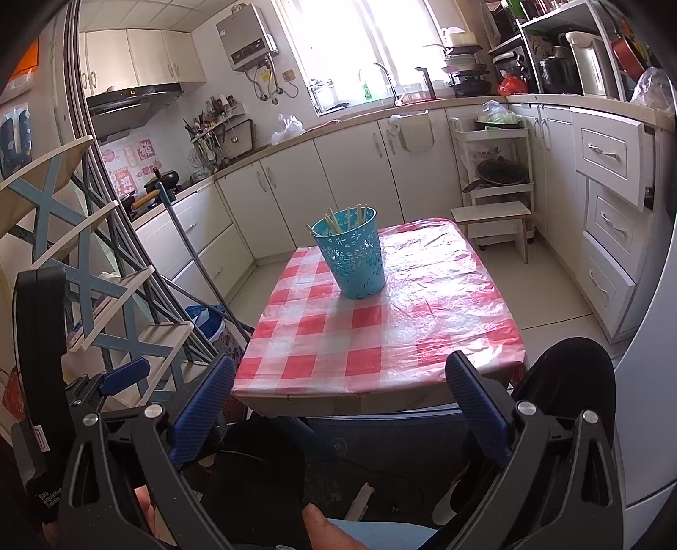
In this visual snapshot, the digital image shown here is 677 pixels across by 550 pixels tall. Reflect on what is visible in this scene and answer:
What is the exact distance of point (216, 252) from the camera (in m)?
1.515

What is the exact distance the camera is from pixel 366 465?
23.30 inches

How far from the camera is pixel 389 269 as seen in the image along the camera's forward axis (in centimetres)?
59.8

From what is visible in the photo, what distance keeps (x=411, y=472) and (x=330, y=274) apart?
57.7 centimetres

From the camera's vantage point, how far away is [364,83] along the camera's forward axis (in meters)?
1.468

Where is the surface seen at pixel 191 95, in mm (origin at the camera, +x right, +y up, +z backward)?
(-1303, 1636, -1539)

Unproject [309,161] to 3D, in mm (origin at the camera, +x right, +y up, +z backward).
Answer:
(-177, 701, -1378)

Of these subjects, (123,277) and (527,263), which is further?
(527,263)

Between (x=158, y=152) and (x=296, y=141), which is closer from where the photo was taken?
(x=296, y=141)

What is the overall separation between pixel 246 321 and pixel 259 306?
0.124m

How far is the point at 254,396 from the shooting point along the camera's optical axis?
402 mm

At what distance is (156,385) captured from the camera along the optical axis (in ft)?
1.408

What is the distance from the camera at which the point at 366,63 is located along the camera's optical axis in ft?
4.502

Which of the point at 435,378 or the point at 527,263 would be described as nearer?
the point at 435,378

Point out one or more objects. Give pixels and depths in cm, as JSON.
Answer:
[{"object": "small white step stool", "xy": [495, 215], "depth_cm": 97.7}]

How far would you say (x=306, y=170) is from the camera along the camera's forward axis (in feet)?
4.643

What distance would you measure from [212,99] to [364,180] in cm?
150.9

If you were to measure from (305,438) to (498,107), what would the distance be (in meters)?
1.451
